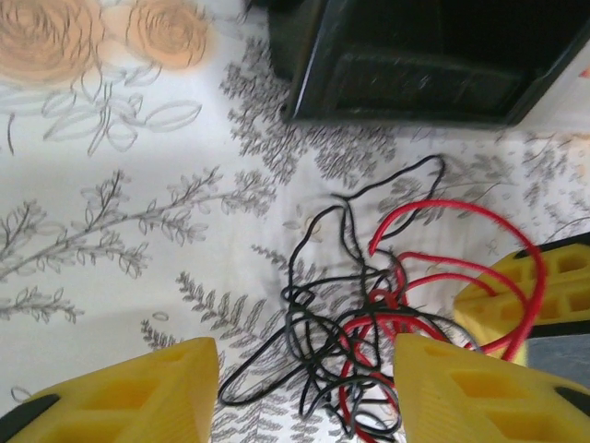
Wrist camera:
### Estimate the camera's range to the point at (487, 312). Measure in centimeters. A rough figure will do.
15 cm

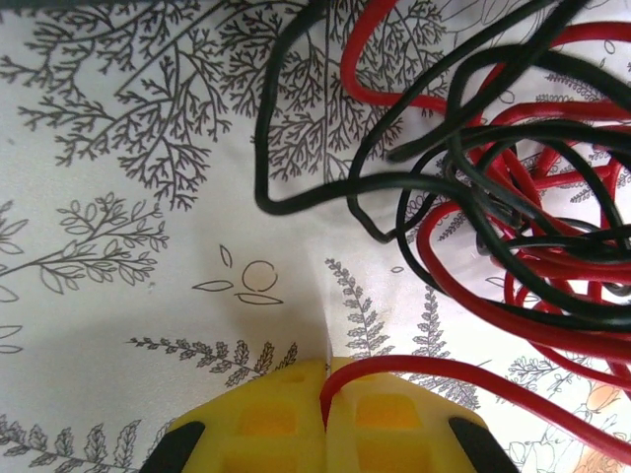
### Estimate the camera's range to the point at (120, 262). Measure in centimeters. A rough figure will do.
7 cm

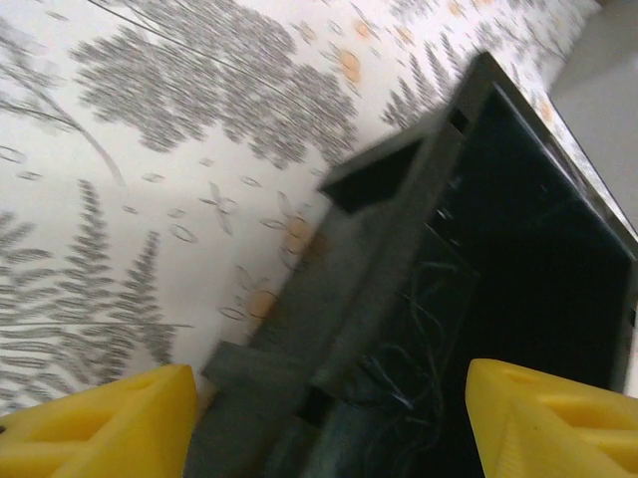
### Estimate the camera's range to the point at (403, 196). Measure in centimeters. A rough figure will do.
10 cm

